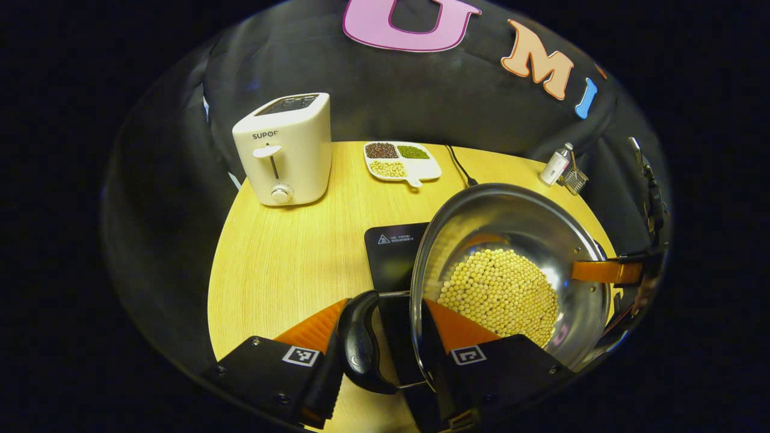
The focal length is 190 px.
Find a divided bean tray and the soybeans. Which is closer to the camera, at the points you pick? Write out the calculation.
Divided bean tray: pixel (401, 161), depth ≈ 36.5 cm
Soybeans: pixel (502, 294), depth ≈ 15.8 cm
Depths: 15.8 < 36.5
Closer: soybeans
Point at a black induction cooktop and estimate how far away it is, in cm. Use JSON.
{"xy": [394, 249], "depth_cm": 20.2}
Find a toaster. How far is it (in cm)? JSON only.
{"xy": [287, 150], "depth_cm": 19.0}
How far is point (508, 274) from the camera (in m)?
0.176
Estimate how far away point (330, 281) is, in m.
0.206
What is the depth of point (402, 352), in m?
0.133
